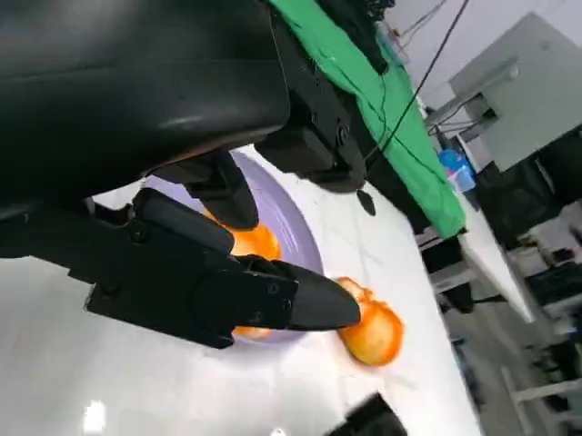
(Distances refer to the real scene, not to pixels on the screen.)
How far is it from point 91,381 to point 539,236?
4.22 meters

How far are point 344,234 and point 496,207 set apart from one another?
4.411ft

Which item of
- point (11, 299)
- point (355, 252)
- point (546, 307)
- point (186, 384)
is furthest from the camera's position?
point (546, 307)

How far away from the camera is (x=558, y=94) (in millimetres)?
952

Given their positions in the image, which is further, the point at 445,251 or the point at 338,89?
the point at 445,251

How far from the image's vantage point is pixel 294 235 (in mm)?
392

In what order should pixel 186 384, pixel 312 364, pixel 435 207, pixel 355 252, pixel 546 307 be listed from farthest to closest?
pixel 546 307 > pixel 435 207 > pixel 355 252 > pixel 312 364 > pixel 186 384

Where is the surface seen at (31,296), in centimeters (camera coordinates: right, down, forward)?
(-14.3, 4.2, 19.2)

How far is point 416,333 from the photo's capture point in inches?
20.77

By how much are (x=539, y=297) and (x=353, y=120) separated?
363.7 cm

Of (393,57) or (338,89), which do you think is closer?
(338,89)

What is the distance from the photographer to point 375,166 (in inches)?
27.11

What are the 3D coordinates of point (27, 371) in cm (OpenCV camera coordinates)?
(-13.3, 7.6, 17.5)

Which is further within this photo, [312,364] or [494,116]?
[494,116]

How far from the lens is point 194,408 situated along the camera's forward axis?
228 millimetres

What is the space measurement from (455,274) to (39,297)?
103.0cm

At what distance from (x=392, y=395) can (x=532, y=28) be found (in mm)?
1250

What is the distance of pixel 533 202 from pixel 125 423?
1.74 metres

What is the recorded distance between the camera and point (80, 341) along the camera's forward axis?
0.20m

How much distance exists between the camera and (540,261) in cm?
341.4

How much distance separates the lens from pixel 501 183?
1.54 metres

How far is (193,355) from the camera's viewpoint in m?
0.25

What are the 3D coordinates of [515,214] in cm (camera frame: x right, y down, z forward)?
(96.4, -2.0, 156.1)
